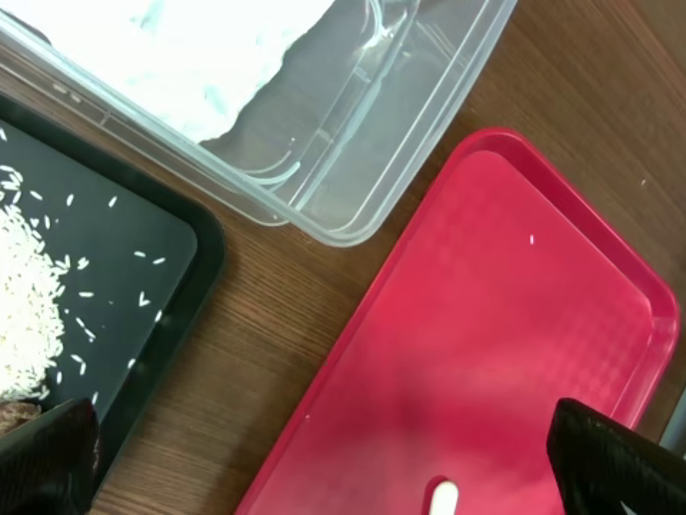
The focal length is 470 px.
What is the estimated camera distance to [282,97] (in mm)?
277

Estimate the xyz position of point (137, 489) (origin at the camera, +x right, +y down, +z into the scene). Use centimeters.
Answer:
(-12.1, 13.7, 26.7)

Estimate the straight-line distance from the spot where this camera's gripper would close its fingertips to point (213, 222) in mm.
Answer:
193

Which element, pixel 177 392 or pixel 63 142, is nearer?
pixel 63 142

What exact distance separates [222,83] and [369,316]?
171mm

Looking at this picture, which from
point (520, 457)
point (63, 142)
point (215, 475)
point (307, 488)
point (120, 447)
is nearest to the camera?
point (63, 142)

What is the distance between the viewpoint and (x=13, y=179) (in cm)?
22.6

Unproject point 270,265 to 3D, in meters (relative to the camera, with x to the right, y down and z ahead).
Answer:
(-0.045, 0.005, 0.287)

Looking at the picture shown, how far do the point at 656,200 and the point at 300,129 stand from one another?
1.116 feet

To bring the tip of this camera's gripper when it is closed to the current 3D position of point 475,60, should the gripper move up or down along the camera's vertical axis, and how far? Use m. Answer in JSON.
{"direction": "up", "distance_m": 0.120}

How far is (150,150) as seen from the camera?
0.251 meters

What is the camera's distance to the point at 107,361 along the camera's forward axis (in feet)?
0.826

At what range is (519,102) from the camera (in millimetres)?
352

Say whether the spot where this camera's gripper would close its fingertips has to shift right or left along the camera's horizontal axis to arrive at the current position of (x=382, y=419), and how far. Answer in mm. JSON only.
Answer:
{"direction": "right", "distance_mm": 31}

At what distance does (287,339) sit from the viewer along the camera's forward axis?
0.296 meters

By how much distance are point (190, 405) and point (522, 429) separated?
0.265 meters

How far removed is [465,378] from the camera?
352mm

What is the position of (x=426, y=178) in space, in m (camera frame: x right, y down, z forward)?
(0.058, -0.055, 0.324)

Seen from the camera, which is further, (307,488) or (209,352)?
(307,488)

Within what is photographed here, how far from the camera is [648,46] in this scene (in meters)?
0.401

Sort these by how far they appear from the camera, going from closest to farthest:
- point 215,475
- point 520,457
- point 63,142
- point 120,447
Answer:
1. point 63,142
2. point 120,447
3. point 215,475
4. point 520,457

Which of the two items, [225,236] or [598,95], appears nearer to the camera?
[225,236]

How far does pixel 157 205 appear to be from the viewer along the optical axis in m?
0.255

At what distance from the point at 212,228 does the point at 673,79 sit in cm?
42.4

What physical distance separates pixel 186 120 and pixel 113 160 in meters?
0.048

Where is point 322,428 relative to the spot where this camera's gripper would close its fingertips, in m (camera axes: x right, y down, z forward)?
(-0.010, 0.080, 0.213)

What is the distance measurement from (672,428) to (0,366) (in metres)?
0.555
